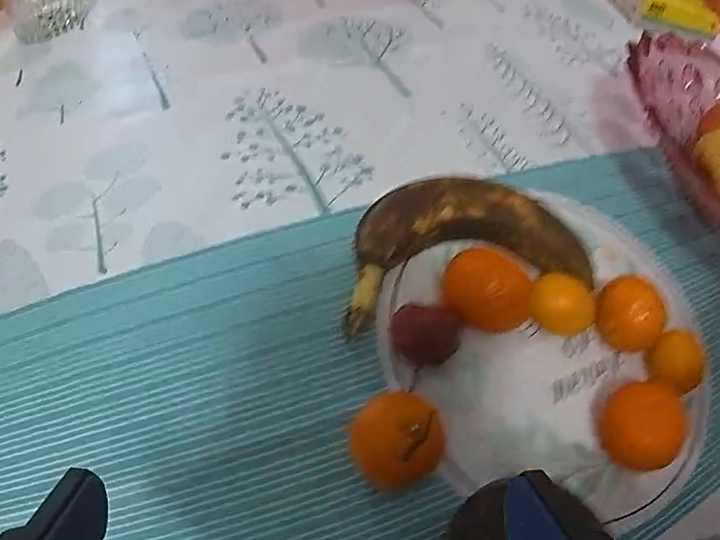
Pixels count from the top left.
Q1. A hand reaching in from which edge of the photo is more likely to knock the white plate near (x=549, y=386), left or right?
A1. right

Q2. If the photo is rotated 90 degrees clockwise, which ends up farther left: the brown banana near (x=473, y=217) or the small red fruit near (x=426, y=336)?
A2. the small red fruit

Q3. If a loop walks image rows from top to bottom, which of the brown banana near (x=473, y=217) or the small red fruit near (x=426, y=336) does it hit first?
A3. the brown banana

